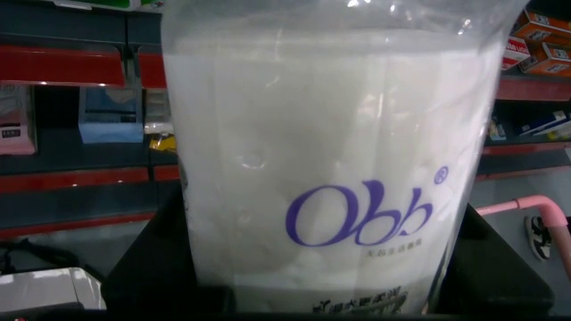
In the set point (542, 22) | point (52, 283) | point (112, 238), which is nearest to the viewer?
point (542, 22)

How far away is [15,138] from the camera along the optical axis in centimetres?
56.3

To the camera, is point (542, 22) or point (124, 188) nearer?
point (542, 22)

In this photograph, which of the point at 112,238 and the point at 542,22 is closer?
the point at 542,22

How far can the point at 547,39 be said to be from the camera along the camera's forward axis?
0.57 m

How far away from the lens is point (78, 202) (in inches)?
36.71

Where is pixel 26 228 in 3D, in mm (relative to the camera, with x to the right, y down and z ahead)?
(-771, 203, 886)

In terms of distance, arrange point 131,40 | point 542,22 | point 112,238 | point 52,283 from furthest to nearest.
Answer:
point 112,238, point 52,283, point 542,22, point 131,40

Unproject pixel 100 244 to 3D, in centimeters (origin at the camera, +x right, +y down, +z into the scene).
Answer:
(-62.1, 28.6, 100.3)

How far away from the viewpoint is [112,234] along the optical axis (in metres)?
1.02

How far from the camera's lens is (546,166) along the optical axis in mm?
1678

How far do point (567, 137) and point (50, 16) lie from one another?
1.66m

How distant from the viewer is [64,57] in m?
0.28

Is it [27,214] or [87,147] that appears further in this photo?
[27,214]

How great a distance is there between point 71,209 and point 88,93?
0.50 m

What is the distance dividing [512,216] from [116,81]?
79.38 inches

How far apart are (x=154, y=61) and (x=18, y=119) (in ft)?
1.52

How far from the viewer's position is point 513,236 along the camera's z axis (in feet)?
5.32

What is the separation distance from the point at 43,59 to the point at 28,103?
42.0cm

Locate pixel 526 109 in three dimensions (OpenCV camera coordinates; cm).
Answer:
(93.0, -19.9, 110.0)

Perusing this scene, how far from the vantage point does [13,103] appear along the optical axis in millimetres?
576

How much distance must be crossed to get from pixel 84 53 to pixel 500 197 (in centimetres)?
200.4

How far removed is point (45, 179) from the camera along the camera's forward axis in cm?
60.2
